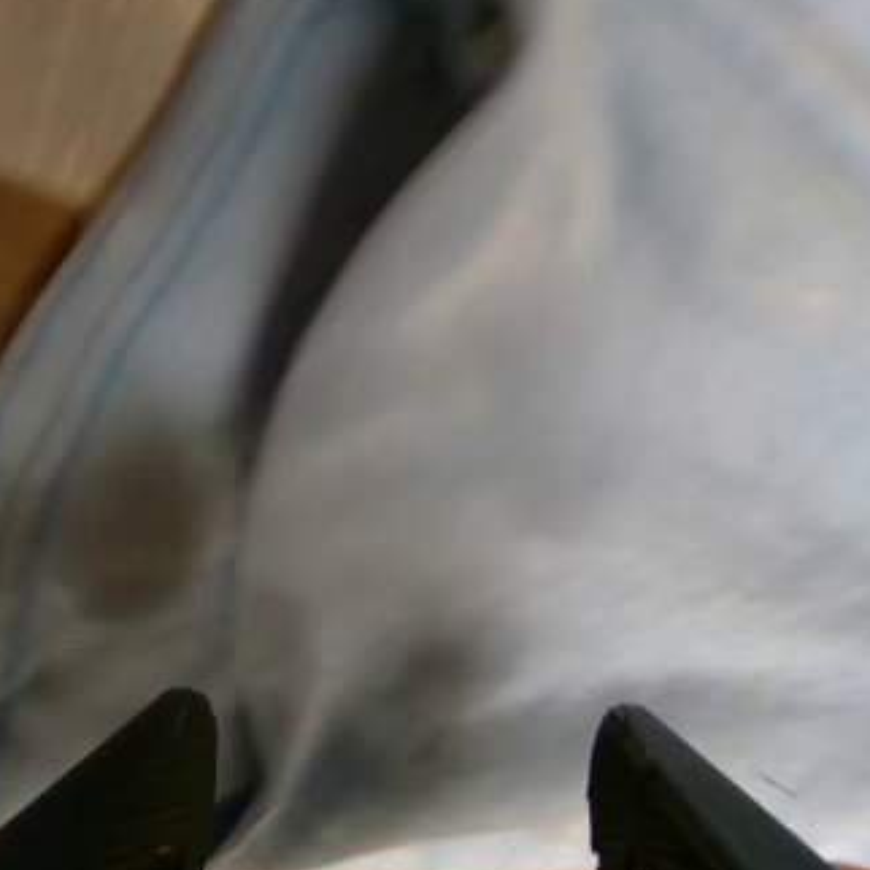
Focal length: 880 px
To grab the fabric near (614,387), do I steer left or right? right
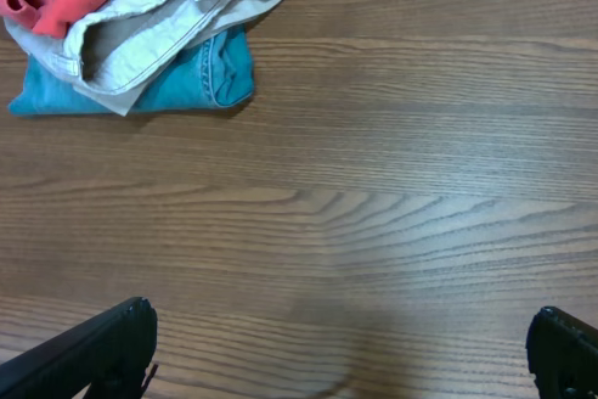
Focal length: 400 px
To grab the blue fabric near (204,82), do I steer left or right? left
